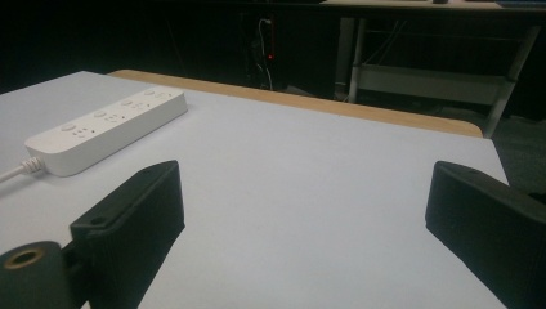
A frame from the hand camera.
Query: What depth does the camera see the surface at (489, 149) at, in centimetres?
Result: Estimated at 33.9 centimetres.
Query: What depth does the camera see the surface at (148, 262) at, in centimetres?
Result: Estimated at 7.0 centimetres.
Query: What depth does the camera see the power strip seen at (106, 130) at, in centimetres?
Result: Estimated at 33.2 centimetres.
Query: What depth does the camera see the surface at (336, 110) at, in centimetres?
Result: Estimated at 47.9 centimetres.
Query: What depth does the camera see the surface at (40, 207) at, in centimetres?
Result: Estimated at 26.3 centimetres.
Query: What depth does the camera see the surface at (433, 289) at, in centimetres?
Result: Estimated at 19.1 centimetres.
